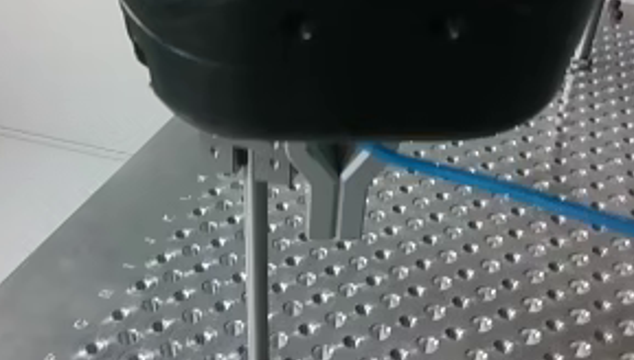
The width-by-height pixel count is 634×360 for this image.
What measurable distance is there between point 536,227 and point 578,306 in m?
0.06

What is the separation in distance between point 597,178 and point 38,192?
135.0cm

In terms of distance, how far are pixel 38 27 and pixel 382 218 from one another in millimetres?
1321

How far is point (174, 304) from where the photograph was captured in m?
0.30

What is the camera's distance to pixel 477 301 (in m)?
0.31

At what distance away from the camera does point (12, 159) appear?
158.7 cm

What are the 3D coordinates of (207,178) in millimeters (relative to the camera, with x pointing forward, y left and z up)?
(382, 63, 1)

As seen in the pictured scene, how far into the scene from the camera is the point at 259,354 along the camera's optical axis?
0.840 ft

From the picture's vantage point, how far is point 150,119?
4.949 ft

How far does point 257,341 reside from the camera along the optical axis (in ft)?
0.82

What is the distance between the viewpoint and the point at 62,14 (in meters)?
1.41

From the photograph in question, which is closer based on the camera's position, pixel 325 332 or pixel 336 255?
pixel 325 332

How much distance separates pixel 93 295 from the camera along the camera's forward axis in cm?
30.1

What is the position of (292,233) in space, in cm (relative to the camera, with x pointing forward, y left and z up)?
(34.4, 1.2, -2.8)

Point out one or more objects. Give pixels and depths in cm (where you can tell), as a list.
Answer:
- blue cable (527, 198)
- thin metal post (257, 275): 23.2 cm

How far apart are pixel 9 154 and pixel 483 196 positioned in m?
1.49

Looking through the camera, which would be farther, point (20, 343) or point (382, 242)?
point (382, 242)

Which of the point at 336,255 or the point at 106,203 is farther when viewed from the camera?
the point at 106,203
